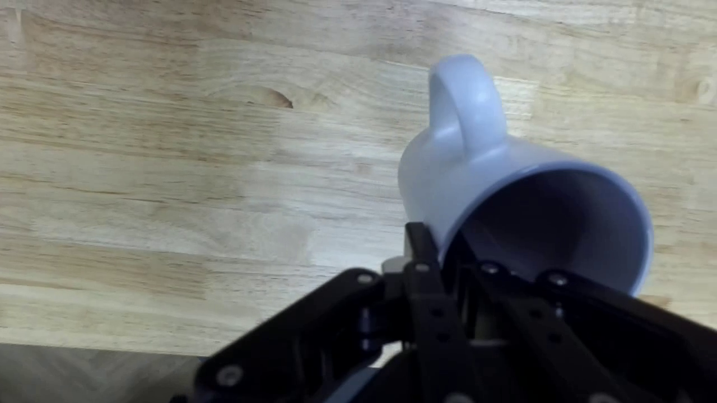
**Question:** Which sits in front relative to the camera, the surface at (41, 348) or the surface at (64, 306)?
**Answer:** surface at (64, 306)

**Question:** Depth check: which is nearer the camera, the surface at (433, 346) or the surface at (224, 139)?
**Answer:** surface at (433, 346)

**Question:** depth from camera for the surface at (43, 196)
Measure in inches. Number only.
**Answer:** 15.0

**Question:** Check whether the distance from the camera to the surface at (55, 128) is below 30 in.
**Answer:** yep

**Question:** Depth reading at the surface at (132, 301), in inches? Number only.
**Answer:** 16.6

